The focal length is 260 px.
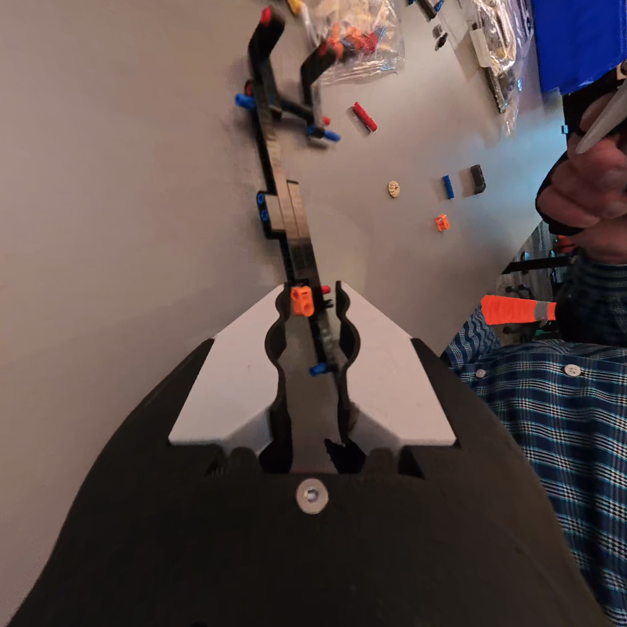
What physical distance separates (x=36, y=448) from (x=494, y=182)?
0.495 m

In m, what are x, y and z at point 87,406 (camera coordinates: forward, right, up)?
(0.101, -0.087, -0.036)

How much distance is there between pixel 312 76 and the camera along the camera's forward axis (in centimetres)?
15.0

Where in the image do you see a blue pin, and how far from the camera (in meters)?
(319, 369), 0.157 meters

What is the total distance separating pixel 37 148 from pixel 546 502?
0.176 metres

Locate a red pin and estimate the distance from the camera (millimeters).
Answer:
[364, 116], 191 millimeters

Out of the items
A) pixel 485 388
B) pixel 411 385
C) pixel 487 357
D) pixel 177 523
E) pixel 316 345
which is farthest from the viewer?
pixel 487 357

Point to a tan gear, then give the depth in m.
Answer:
(393, 189), 0.216 m

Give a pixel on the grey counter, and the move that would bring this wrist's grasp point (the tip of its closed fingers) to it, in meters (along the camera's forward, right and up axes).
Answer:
(119, 203), offset (-0.045, -0.079, 0.029)

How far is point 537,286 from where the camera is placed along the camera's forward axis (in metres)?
3.194

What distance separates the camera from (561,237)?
3.818m

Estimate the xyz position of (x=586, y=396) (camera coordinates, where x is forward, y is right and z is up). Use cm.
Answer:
(21.1, 21.8, -6.6)

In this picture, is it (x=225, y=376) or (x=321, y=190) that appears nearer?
(x=225, y=376)

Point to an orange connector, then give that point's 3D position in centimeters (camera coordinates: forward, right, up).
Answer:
[301,301], at (14.4, -0.6, 0.7)

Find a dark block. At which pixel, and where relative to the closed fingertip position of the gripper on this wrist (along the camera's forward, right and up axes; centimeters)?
(477, 179), offset (16.5, 19.8, 14.6)

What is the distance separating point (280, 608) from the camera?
3.7cm

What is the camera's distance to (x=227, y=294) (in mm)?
134

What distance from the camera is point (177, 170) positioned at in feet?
0.392

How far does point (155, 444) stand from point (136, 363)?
63 millimetres

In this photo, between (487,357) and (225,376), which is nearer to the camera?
(225,376)

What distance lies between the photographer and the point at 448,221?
0.281 meters

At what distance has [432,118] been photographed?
260 millimetres

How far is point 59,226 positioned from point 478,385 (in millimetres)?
338
